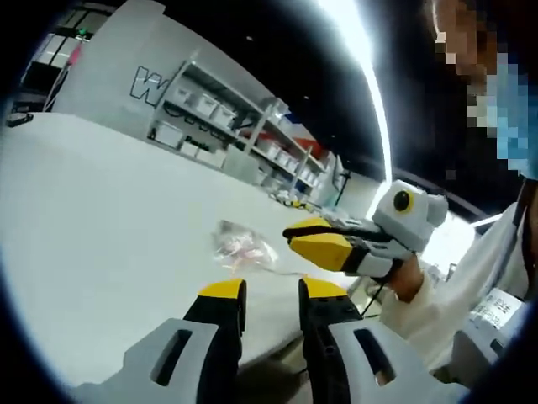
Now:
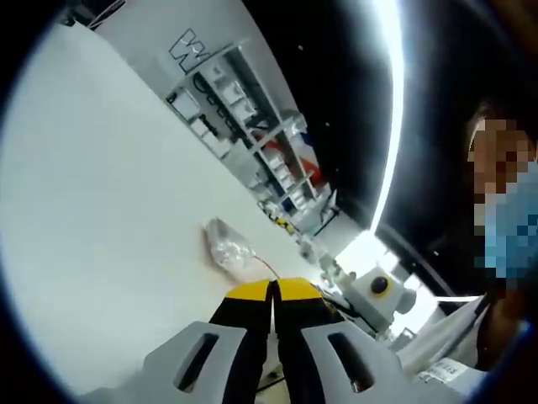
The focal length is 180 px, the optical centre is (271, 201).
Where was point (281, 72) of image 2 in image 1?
[242, 68]
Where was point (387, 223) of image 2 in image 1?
[400, 168]
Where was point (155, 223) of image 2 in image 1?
[170, 241]
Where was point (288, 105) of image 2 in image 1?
[262, 95]
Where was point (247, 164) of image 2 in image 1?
[247, 164]
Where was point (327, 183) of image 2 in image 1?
[329, 152]
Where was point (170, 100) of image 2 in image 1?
[151, 137]
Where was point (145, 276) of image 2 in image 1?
[171, 280]
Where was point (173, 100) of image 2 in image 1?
[155, 135]
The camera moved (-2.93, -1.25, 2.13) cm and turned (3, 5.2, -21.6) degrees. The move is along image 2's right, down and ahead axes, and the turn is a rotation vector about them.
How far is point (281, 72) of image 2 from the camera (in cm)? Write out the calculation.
Match in image 1: (242, 68)
Lens distortion: too large to triangulate
Estimated depth ≈ 263.6 cm
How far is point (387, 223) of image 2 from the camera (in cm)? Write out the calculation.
Match in image 1: (400, 168)
Lens distortion: too large to triangulate
Estimated depth ≈ 389.0 cm
